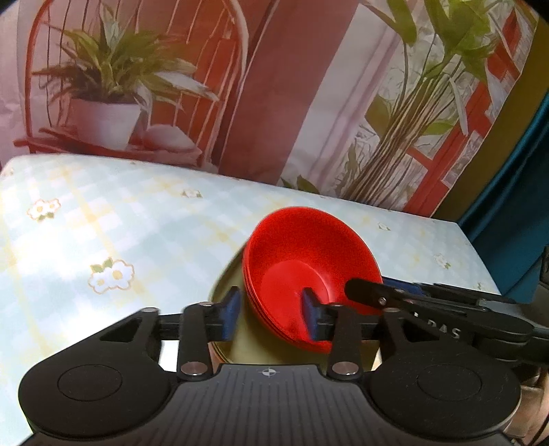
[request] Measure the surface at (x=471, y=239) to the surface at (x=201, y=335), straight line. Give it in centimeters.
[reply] 80.5 cm.
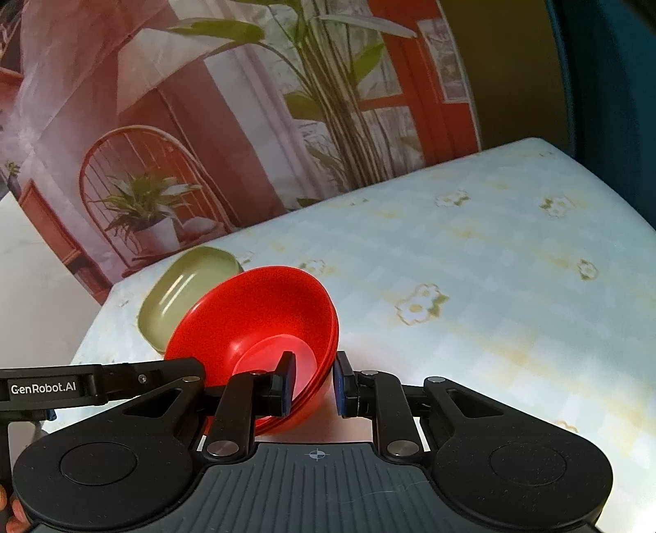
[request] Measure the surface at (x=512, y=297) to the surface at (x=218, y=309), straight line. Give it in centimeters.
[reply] 22.9 cm.
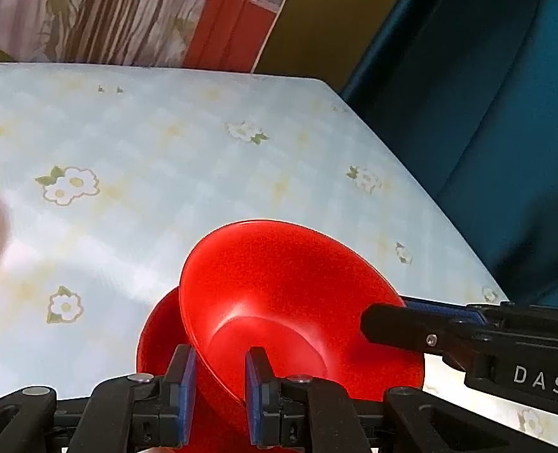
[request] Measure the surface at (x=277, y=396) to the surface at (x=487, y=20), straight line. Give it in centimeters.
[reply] 55.8 cm.
